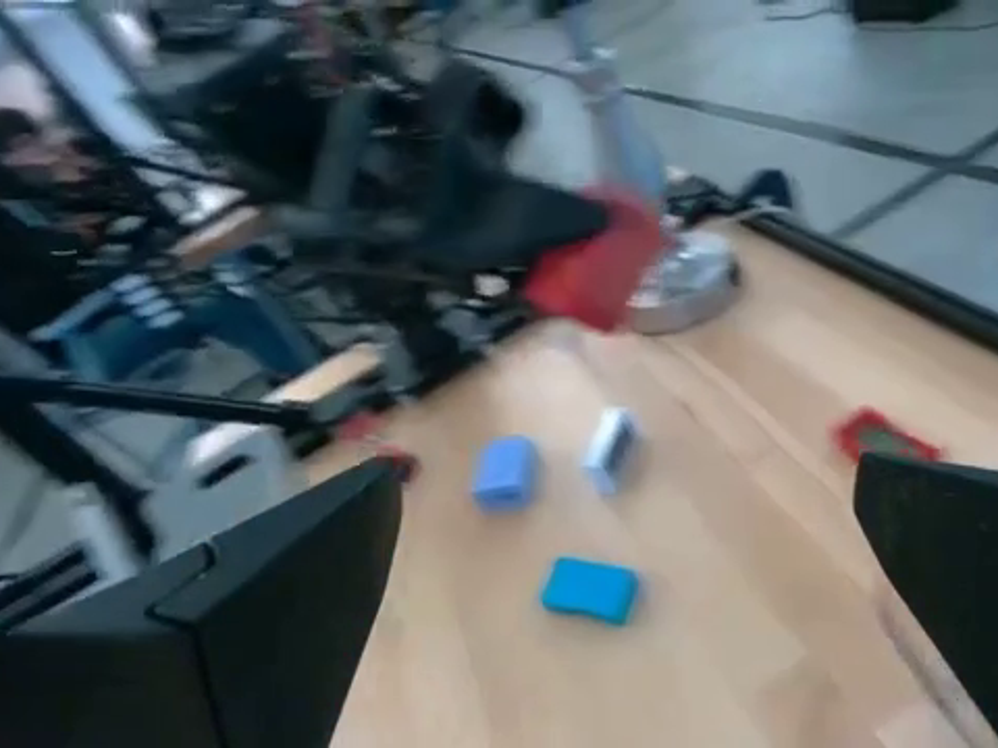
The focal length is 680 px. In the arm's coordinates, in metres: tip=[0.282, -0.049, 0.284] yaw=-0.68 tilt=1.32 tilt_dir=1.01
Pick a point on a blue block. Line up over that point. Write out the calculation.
Blue block: at (591, 589)
Spot straight below the gripper: below the image
Error right in the image ≈ -0.121 m
Error up in the image ≈ 0.196 m
Image right, in the arm's axes = (cos(yaw), sin(yaw)) = (cos(-0.68), sin(-0.68)) = (0.778, -0.629)
Image up, in the arm's axes = (-sin(yaw), cos(yaw)) = (0.629, 0.778)
Move = error right × image right + error up × image up = -0.121 × (0.778, -0.629) + 0.196 × (0.629, 0.778) = (0.029, 0.229) m
Target = tip + move = (0.282, -0.049) + (0.029, 0.229) = (0.311, 0.180) m
Distance to move = √(0.029² + 0.229²) = 0.231 m
Lined up already (within 0.02 m)? 0.231 ≥ 0.02, so no
